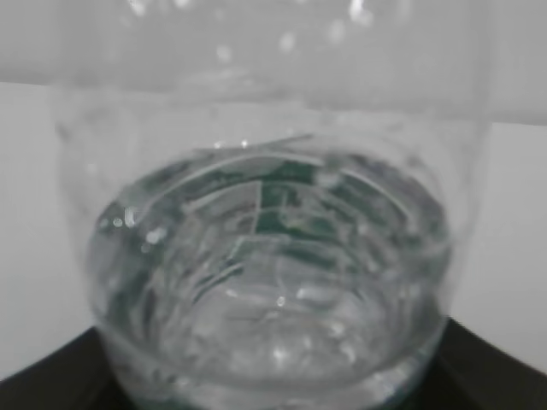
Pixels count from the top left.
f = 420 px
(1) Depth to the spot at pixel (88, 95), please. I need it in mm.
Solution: 360
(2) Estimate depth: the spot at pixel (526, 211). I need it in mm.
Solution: 231
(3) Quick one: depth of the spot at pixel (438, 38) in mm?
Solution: 316
